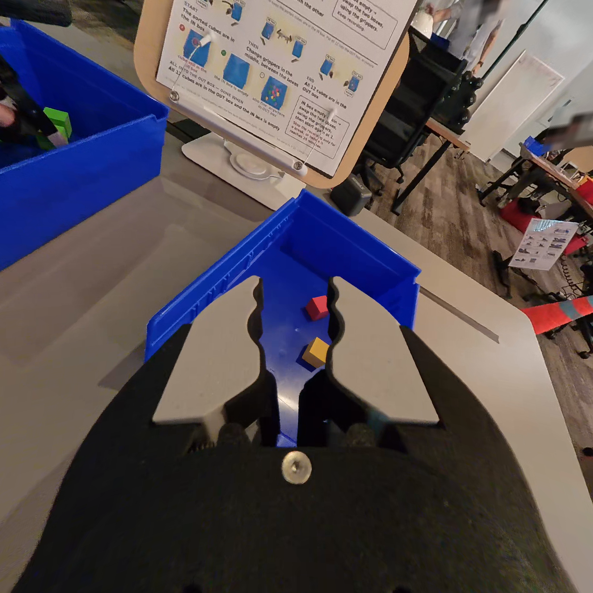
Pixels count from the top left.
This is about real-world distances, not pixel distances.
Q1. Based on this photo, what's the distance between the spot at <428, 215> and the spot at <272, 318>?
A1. about 2838 millimeters

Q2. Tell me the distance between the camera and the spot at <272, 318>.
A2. about 342 millimeters

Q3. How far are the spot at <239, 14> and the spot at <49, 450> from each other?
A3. about 522 millimeters

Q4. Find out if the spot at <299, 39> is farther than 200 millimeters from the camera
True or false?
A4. true

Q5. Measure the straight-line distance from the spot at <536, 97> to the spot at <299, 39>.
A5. about 6589 millimeters

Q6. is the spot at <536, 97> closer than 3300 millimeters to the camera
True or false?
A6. false

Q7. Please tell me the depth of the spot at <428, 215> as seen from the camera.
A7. about 2628 millimeters

